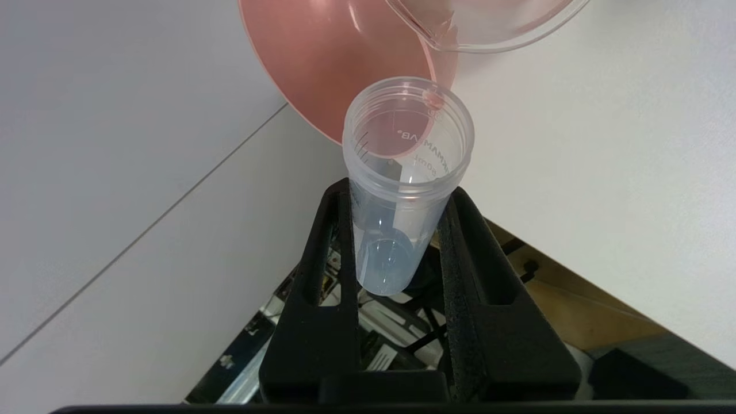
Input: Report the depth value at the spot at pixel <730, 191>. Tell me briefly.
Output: From the lens, the spot at pixel <730, 191> is about 21.3 cm away.
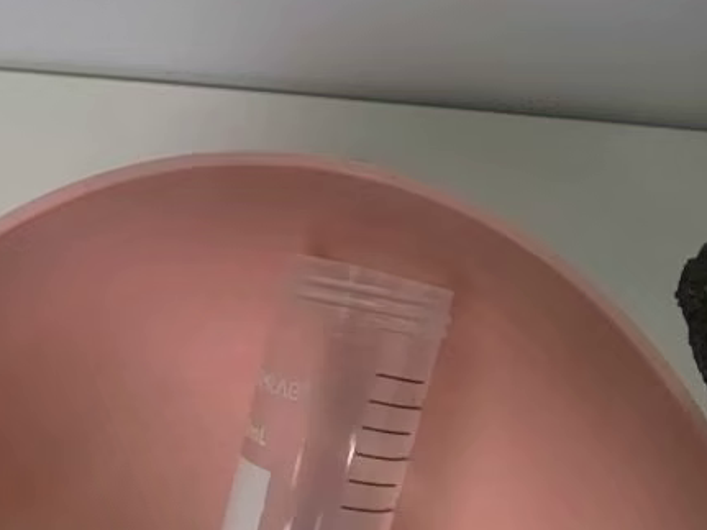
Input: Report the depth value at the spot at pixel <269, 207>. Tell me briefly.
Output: From the lens, the spot at pixel <269, 207> is about 18.8 cm away.
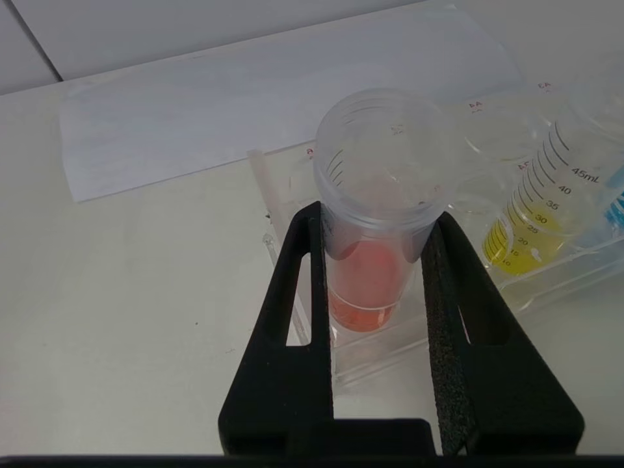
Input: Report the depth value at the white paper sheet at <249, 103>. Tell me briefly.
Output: From the lens, the white paper sheet at <249, 103> is about 27.7 cm away.
